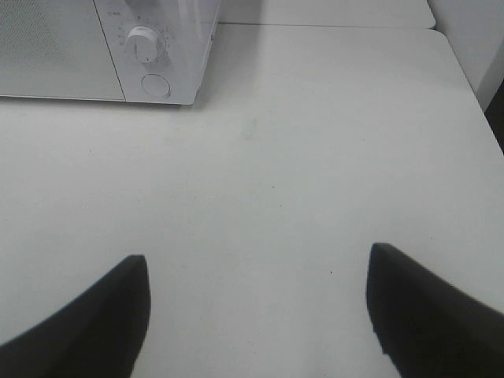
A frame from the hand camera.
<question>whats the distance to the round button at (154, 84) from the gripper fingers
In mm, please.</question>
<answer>The fingertips are 419 millimeters from the round button at (154, 84).</answer>
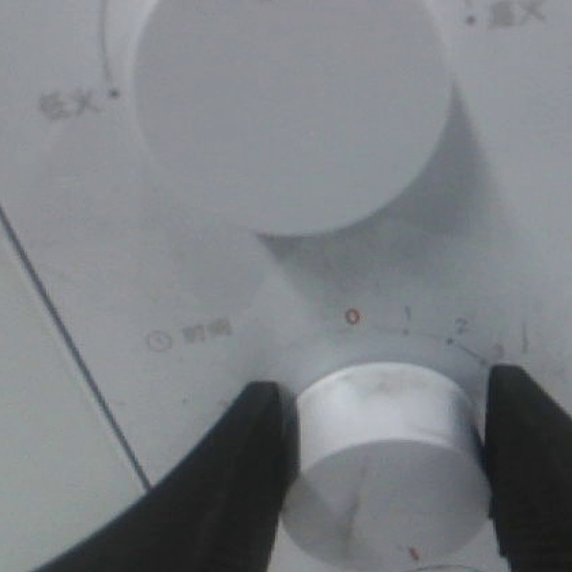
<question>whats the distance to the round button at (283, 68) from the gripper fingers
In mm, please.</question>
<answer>The fingertips are 68 millimeters from the round button at (283, 68).</answer>
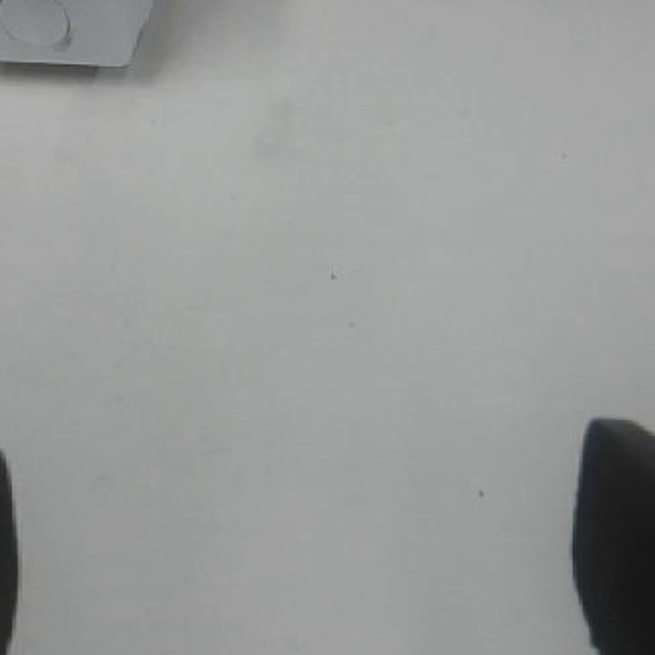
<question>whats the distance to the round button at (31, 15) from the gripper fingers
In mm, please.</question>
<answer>The fingertips are 419 millimeters from the round button at (31, 15).</answer>
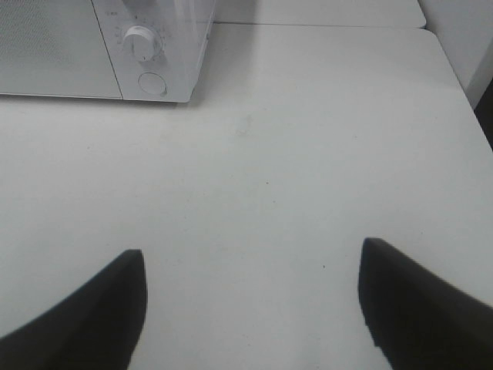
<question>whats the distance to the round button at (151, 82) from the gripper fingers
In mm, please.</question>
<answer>The fingertips are 419 millimeters from the round button at (151, 82).</answer>
